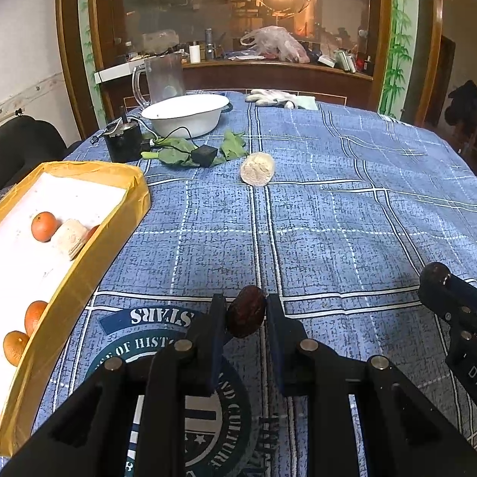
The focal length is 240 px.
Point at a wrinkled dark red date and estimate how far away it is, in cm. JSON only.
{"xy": [244, 316], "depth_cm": 11.6}
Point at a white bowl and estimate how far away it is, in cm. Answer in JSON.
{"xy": [196, 113], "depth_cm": 30.5}
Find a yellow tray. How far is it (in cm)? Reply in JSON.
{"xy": [113, 235], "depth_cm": 18.3}
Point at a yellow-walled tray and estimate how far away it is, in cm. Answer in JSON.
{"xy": [54, 185], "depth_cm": 26.2}
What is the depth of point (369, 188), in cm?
26.4
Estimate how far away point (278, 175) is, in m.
0.276
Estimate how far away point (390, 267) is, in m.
0.185
